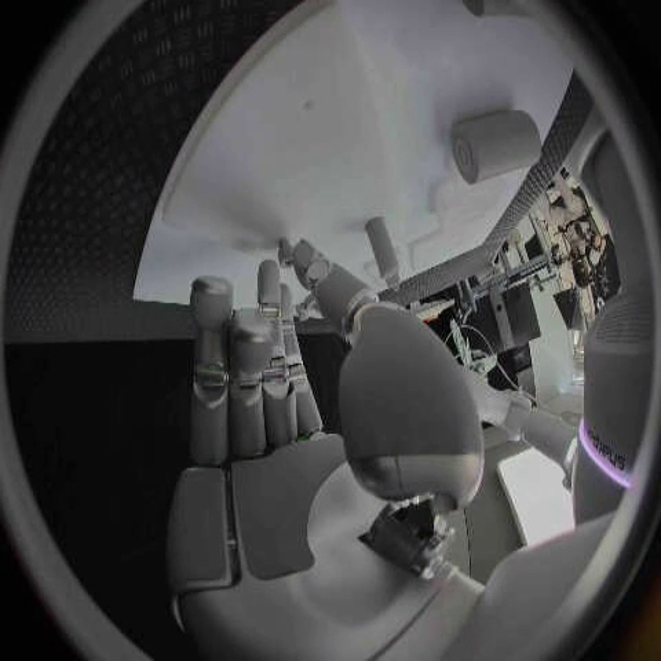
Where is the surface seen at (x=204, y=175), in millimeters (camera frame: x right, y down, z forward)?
(-55, -56, 62)

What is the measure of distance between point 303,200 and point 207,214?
55mm

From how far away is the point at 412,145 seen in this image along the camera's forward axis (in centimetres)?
8.8

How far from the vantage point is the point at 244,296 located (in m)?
0.205

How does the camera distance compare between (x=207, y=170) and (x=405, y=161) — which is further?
(x=405, y=161)

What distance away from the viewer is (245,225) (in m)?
0.100

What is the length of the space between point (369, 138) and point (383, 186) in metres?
0.036

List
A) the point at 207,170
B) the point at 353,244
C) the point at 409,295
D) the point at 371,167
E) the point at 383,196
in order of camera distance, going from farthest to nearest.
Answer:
the point at 409,295, the point at 353,244, the point at 383,196, the point at 371,167, the point at 207,170

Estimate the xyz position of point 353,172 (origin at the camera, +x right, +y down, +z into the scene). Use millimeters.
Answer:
(16, -71, 90)

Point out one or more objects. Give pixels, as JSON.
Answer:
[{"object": "cluttered equipment rack", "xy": [557, 227]}]

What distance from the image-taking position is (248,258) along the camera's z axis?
0.146m

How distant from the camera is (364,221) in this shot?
132 millimetres

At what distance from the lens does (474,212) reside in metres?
0.172

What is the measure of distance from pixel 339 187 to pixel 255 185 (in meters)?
0.049

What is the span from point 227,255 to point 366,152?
119mm

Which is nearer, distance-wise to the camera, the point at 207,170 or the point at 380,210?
the point at 207,170

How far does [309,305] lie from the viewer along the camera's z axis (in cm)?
27.3

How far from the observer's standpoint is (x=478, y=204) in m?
0.158
